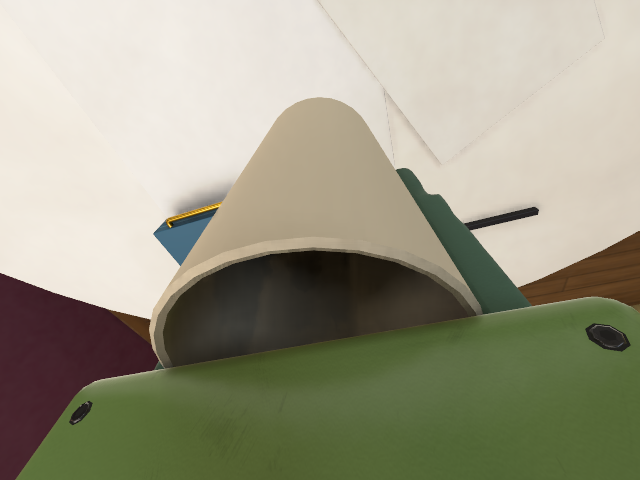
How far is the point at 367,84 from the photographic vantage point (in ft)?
1.316

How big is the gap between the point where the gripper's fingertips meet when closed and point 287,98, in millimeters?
343

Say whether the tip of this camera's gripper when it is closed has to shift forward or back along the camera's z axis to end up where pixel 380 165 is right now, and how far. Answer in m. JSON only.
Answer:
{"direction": "back", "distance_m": 0.071}

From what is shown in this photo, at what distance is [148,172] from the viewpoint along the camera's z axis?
0.487 meters

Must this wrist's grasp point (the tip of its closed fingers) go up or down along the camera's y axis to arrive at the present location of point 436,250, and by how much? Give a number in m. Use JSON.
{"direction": "down", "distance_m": 0.023}

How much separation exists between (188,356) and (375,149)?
84mm

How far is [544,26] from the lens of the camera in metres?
0.359

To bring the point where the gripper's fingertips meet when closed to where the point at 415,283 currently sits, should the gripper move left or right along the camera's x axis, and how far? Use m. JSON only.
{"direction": "right", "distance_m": 0.030}

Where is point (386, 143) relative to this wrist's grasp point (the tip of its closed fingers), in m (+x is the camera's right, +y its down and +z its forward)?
(0.115, -0.150, 0.310)

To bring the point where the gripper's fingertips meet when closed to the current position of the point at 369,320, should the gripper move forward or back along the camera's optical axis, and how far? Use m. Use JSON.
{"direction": "back", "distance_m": 0.045}

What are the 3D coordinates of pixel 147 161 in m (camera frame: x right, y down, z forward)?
(-0.319, -0.145, 0.475)

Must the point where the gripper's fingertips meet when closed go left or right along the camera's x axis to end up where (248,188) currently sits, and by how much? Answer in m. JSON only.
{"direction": "left", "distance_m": 0.020}

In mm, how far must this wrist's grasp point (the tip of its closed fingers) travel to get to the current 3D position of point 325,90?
339

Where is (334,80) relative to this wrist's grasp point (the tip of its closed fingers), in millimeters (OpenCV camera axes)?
(19, -227, 253)

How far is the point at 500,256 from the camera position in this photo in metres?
0.612

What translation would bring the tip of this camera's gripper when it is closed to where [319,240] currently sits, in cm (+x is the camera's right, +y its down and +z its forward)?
(-0.3, 2.1, -10.7)

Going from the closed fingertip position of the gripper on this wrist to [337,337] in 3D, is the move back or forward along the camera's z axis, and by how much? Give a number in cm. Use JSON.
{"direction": "back", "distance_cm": 4.4}

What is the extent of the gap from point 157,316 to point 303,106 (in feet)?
0.391

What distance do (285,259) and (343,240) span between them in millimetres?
97

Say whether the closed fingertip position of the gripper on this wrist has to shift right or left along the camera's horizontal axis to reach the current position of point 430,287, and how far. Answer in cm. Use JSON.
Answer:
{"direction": "right", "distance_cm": 3.0}
